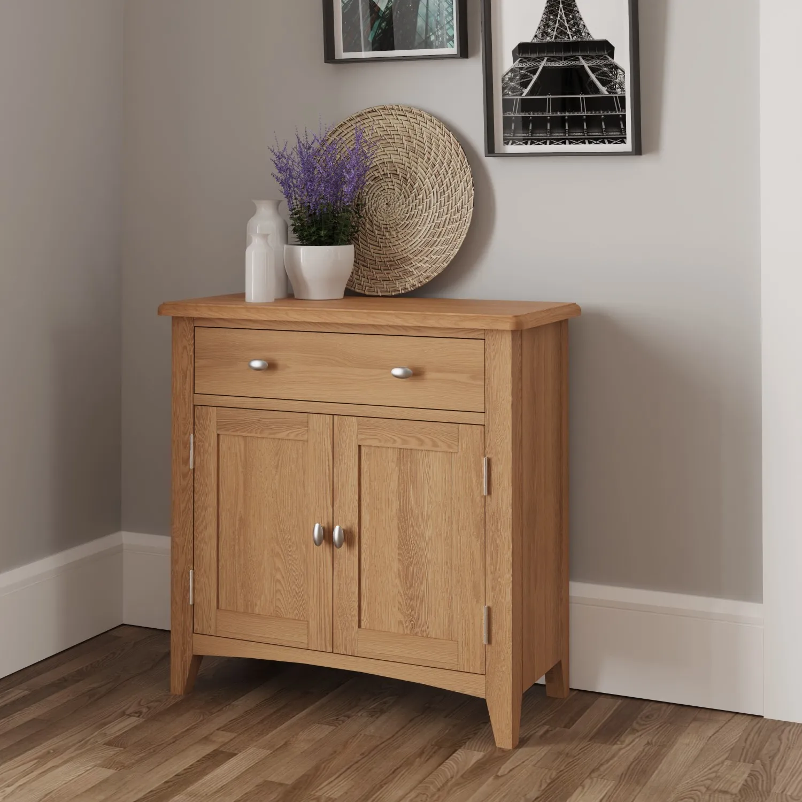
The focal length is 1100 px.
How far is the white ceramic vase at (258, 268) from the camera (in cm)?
245.3
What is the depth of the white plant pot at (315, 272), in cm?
251.2
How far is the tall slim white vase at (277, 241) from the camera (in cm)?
257.6
